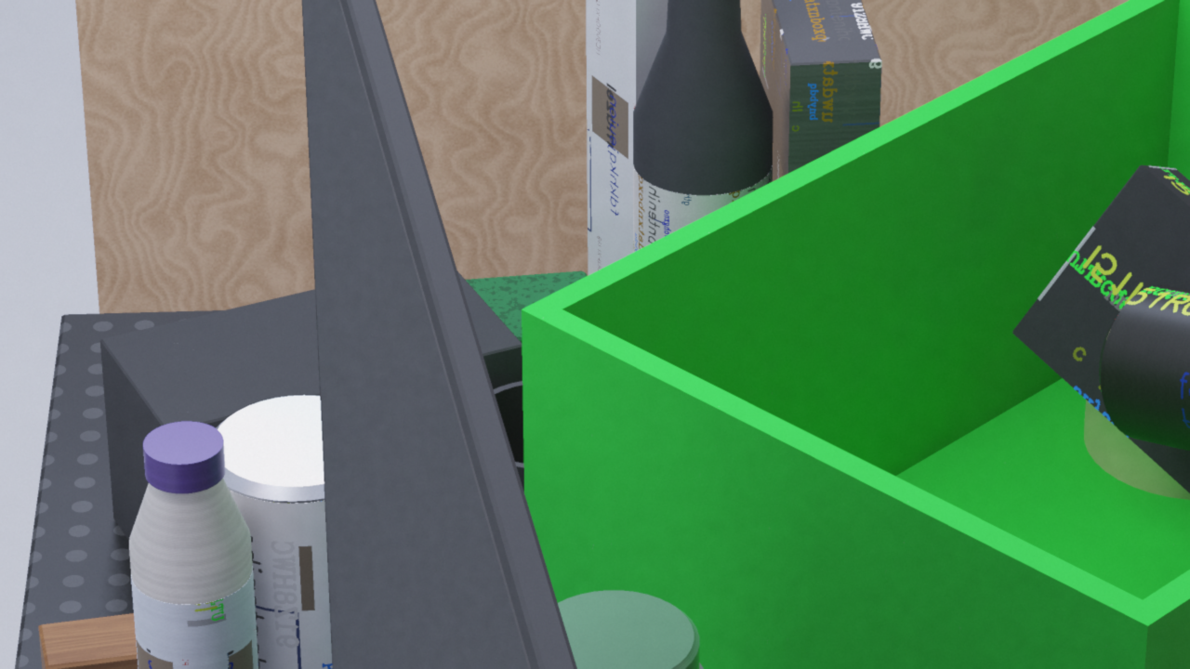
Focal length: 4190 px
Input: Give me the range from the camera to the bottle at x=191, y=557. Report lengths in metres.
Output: ~1.56 meters.
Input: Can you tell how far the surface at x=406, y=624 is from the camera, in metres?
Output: ~1.17 meters.
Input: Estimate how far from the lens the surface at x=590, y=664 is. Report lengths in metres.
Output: ~1.46 meters.
